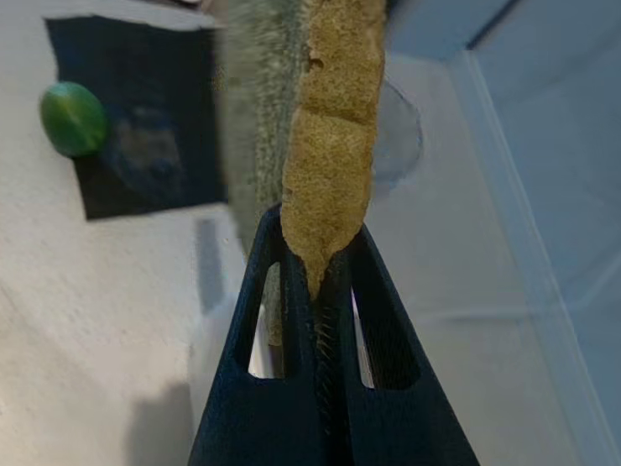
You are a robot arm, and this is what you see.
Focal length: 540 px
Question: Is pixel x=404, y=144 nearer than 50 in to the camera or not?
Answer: Yes.

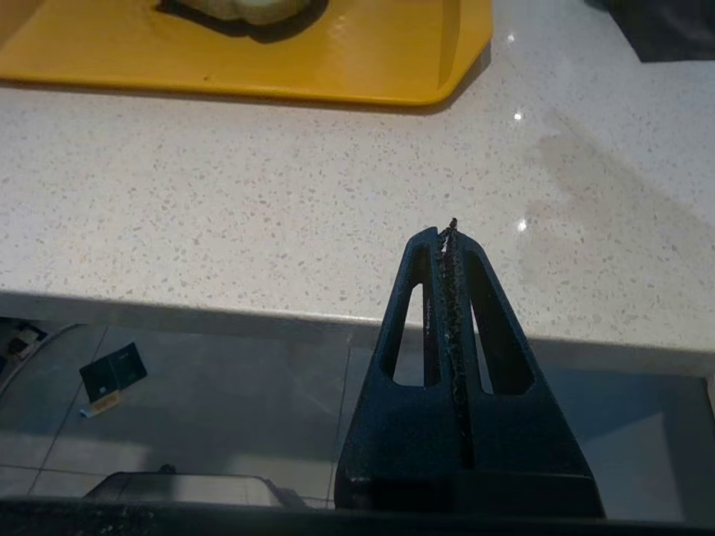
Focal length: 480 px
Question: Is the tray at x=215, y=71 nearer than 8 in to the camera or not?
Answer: No.

